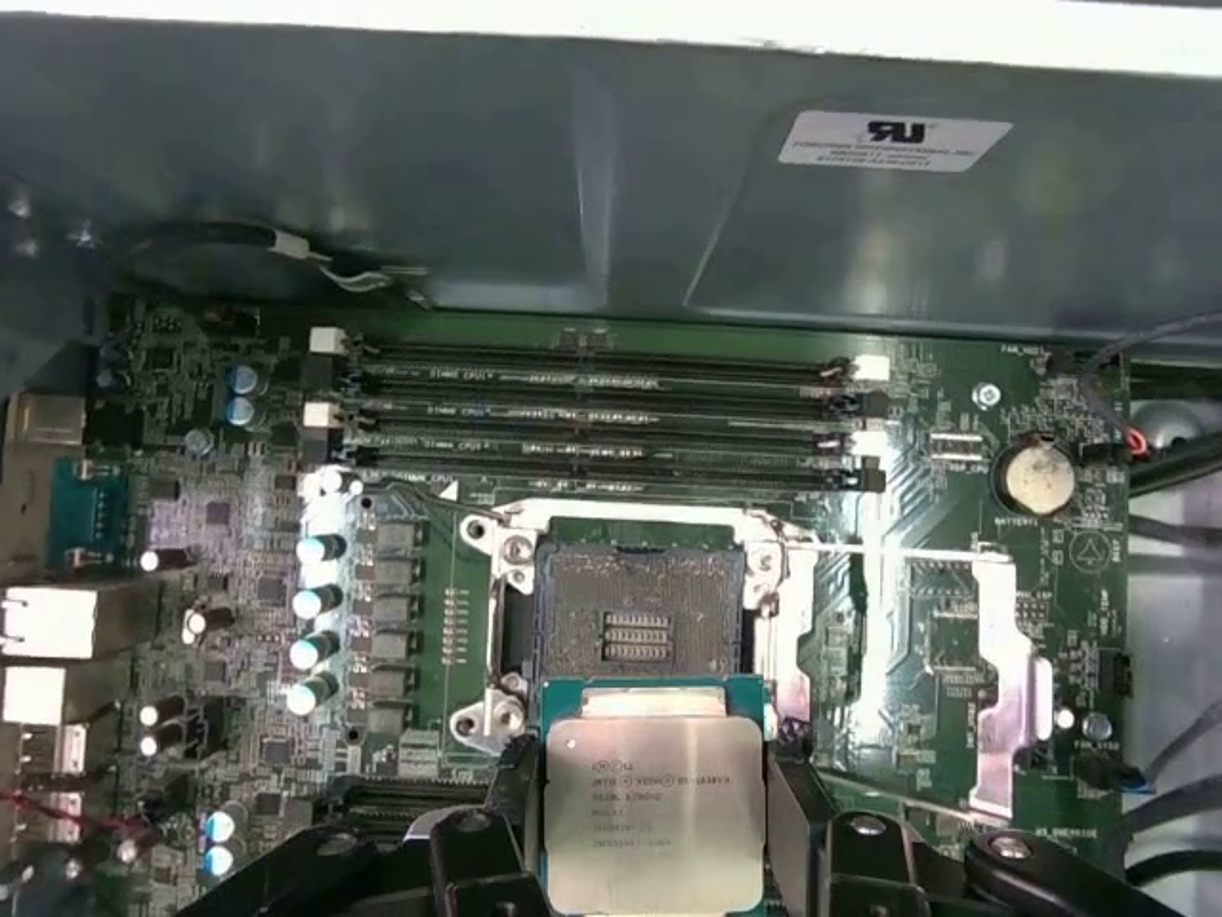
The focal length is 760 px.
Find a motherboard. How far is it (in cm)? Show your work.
Pixel: (405, 516)
Edge pixels: (160, 607), (1126, 597)
Apparent size = √((1126 - 160)² + (607 - 597)²) = 966 px
True size ≈ 28.2 cm
Depth = focal length · true size / apparent size = 760 · 28.2 / 966 = 22.2 cm
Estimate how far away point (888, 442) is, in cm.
22.1
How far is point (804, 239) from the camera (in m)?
0.155
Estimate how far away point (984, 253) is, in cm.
15.6
